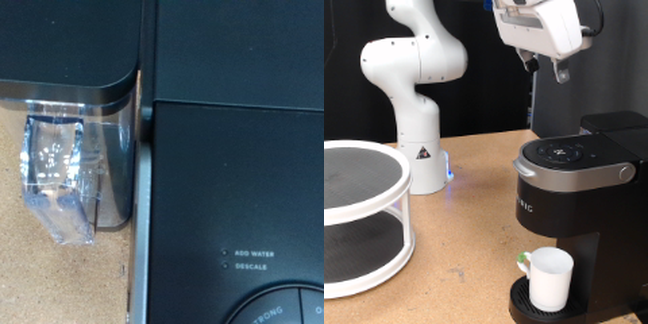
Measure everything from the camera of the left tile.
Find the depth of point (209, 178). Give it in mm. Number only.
167
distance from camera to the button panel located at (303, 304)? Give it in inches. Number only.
5.9
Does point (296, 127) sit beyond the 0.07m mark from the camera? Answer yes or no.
Yes.
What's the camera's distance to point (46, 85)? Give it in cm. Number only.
17.7
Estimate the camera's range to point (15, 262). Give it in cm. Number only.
44.1
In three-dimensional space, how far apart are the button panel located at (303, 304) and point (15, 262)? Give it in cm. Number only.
36.1
